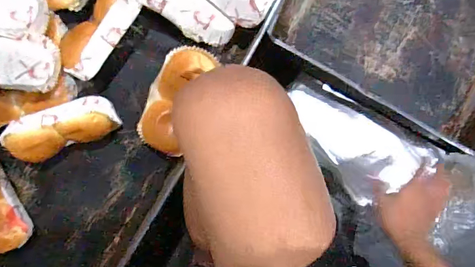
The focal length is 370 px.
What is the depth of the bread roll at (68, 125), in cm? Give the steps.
Edges: (5, 150), (114, 107)
Actual span: about 15.6 cm
Span in the image = sqrt((114 - 5)^2 + (150 - 107)^2) = 117 px
Depth = focal length * actual span / span in the image = 370 * 15.6 / 117 = 49.3 cm
